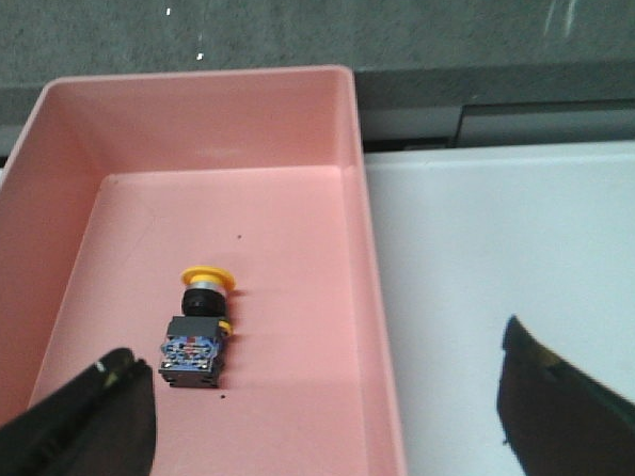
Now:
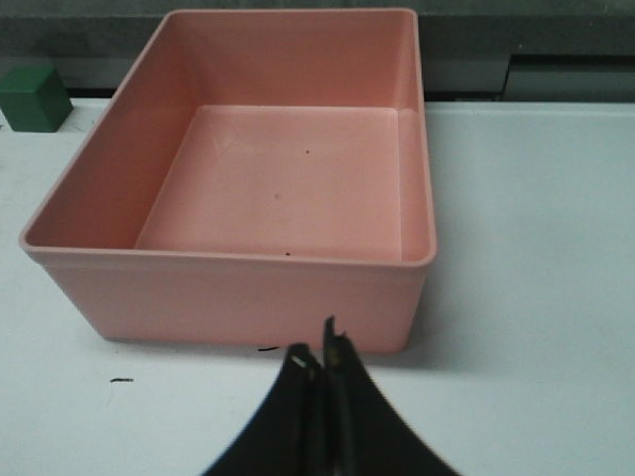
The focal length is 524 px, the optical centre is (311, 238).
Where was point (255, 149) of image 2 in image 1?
[174, 237]
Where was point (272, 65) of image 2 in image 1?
[186, 131]
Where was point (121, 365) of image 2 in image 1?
out of view
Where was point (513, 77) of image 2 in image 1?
[468, 124]
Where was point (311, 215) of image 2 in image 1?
[244, 331]
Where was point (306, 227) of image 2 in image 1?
[240, 351]
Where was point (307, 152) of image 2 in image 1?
[237, 236]
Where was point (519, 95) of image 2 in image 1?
[473, 140]
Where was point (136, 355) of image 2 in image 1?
out of view
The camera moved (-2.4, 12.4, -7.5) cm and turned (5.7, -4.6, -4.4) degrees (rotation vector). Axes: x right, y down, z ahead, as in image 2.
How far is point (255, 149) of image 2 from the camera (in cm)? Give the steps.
In image 1: (174, 237)
Lens distortion: small
Corrected for the turn = (174, 237) rotated by (-5.7, 4.6, 4.4) degrees = (216, 280)
Parallax in y = 280 - 149 = 131 px
Pixels from centre = 280 - 238 = 42 px
Depth = (focal length * move down - pixels from centre * move ahead) / parallax = (524 * 12.4 - 42 * (-7.5)) / 131 = (6497.6 - (-315)) / 131 = 6812.6 / 131 = 52.0 cm
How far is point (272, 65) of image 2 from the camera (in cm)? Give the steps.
In image 1: (186, 131)
Lens distortion: small
Corrected for the turn = (186, 131) rotated by (-5.7, 4.6, 4.4) degrees = (238, 178)
Parallax in y = 178 - 65 = 113 px
Pixels from centre = 178 - 238 = -60 px
Depth = (focal length * move down - pixels from centre * move ahead) / parallax = (524 * 12.4 - (-60) * (-7.5)) / 113 = (6497.6 - 450) / 113 = 6047.6 / 113 = 53.5 cm
